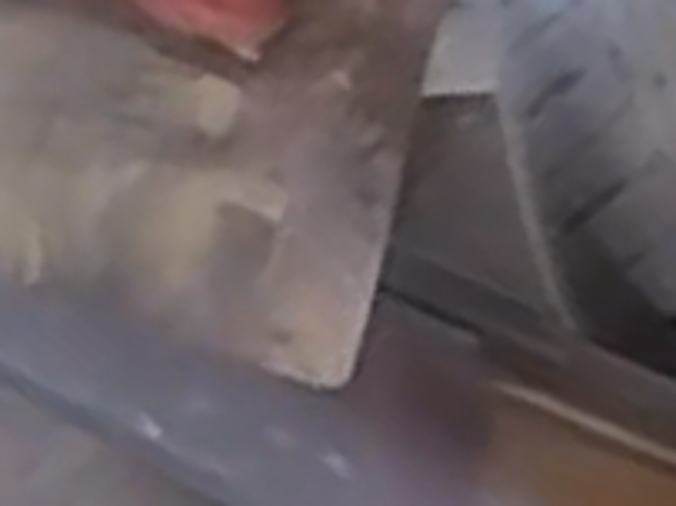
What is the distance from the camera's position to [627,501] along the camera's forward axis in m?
0.43

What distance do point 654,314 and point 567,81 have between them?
2.17 inches

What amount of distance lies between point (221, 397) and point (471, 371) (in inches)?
2.82

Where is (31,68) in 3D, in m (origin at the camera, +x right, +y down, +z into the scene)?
(-0.060, -0.037, 0.439)

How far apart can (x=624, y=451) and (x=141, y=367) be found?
130 millimetres

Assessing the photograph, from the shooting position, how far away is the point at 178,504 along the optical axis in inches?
51.28

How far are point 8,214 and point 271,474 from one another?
10.2 centimetres

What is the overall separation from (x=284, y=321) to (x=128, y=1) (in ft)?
0.26

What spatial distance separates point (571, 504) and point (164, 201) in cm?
10.2

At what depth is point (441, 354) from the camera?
45.2cm

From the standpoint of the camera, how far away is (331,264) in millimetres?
403

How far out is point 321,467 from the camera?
48.4 cm

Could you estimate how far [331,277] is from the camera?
0.40 metres

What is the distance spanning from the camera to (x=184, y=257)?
0.41m

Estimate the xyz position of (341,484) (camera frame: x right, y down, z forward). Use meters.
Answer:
(0.001, 0.050, 0.482)

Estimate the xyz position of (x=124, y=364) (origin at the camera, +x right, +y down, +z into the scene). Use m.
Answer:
(-0.049, 0.025, 0.514)

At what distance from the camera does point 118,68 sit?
1.422 ft

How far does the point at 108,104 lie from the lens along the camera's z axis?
1.416ft
